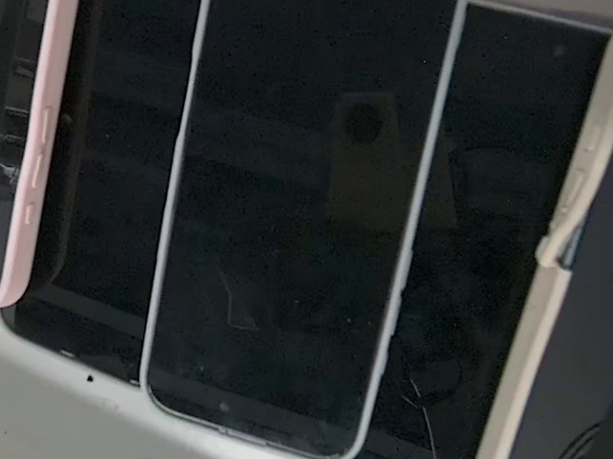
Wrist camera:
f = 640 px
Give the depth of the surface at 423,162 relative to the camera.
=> Measured from the camera, the surface at 423,162 is 19.1 centimetres away.
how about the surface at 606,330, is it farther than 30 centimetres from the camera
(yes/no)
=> no
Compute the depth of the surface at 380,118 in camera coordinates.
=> In camera coordinates, the surface at 380,118 has a depth of 19.0 centimetres.
